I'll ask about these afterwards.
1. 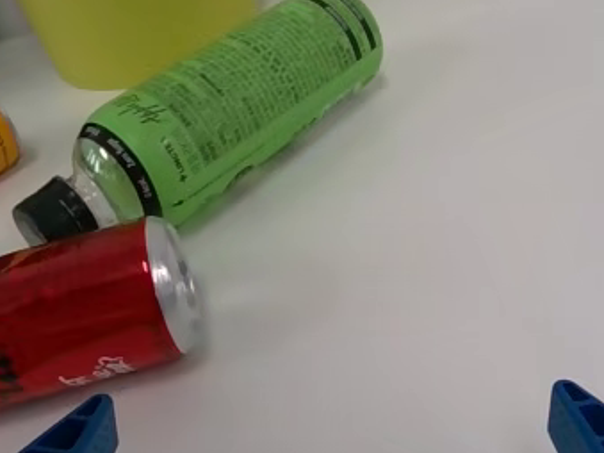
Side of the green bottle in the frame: left.
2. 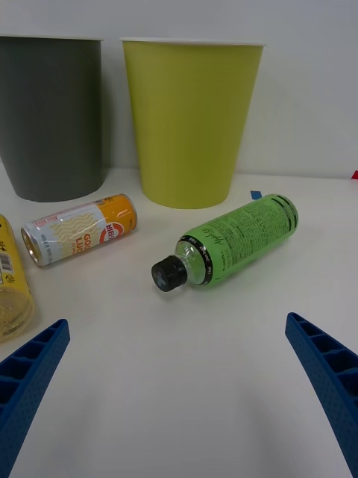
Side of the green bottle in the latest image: right.
